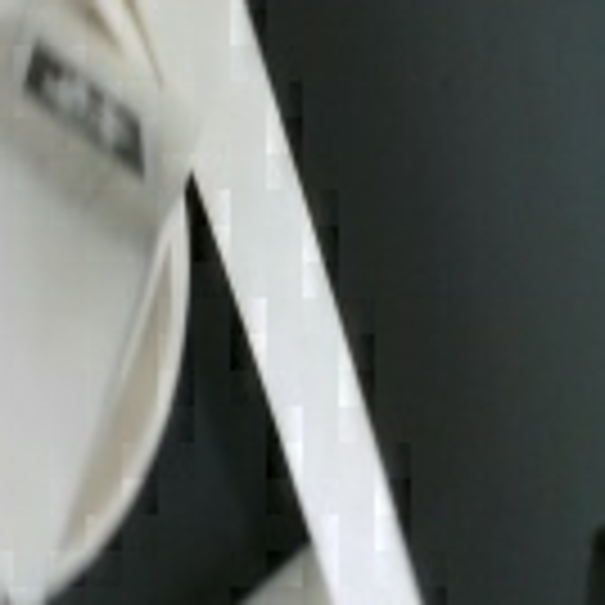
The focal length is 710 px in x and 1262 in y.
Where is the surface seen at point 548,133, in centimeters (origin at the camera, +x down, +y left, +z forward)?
(-2.8, -7.1, 21.3)

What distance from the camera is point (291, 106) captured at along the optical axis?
192mm

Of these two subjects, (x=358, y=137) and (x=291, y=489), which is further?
(x=291, y=489)

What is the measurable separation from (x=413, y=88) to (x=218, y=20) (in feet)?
0.225

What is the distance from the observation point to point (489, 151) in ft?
0.689

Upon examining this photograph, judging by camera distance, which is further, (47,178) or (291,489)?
(291,489)

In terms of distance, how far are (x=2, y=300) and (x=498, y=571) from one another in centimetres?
19.5

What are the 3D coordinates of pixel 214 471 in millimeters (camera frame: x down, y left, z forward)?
(28, 26, 212)

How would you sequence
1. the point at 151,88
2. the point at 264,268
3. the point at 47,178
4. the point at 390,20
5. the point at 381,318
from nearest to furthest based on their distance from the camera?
1. the point at 47,178
2. the point at 151,88
3. the point at 264,268
4. the point at 390,20
5. the point at 381,318

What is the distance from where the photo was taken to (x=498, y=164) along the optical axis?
21.2cm

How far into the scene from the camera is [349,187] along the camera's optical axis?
0.202m

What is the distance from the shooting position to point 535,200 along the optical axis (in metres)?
0.217

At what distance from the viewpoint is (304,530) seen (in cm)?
22.5

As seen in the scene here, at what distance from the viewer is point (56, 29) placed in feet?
0.438

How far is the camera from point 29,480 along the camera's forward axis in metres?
0.096

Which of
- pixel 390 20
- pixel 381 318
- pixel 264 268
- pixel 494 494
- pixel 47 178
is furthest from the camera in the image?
pixel 494 494

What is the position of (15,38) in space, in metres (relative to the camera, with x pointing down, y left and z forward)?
(-0.025, 0.048, 0.116)

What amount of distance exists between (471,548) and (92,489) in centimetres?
12.8

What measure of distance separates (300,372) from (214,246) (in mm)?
36

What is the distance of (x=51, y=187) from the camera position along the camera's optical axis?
88mm

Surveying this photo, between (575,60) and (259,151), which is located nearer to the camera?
(259,151)

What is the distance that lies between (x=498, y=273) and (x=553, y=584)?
0.237 feet
